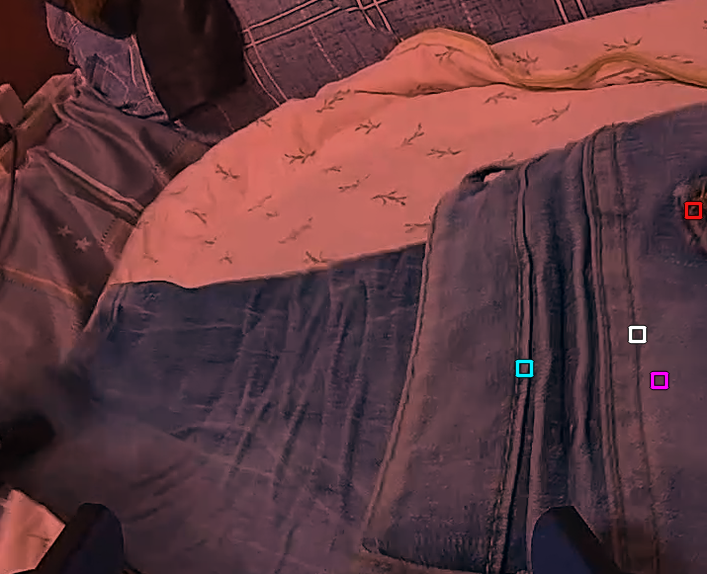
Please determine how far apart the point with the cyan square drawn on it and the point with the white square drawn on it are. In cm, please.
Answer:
About 3.5 centimeters.
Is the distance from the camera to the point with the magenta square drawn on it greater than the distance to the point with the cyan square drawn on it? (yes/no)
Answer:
No
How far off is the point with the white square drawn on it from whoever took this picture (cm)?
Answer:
Close to 15.3 centimeters.
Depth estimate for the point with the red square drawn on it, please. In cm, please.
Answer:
15.7 centimeters, roughly.
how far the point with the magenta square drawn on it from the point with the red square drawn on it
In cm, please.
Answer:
Around 5.4 centimeters.
